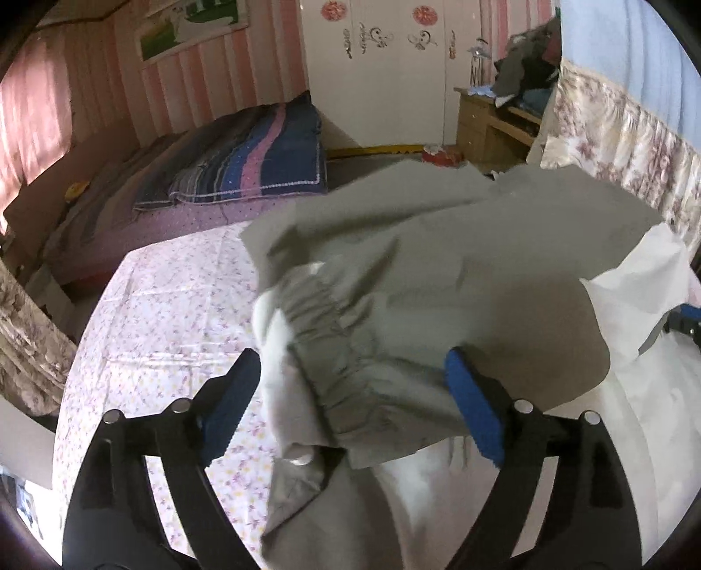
<question>From where this photo was taken, how far away is the spot at pixel <214, 435> in millimetres?</question>
<answer>That's 62 millimetres.</answer>
<question>Checking: how far is the spot at pixel <436, 393> from my camera right now in millimetres?</question>
<answer>Close to 114 millimetres.</answer>
<question>In terms of distance to the camera, which is greater: the spot at pixel <307, 483> or the spot at pixel <173, 130>?</question>
<answer>The spot at pixel <173, 130> is farther.</answer>
<question>Estimate how far the spot at pixel <388, 126> lies from the spot at pixel <461, 277> in the physical scene. Measure in millimetres.</question>
<answer>Roughly 2410 millimetres in a straight line.</answer>
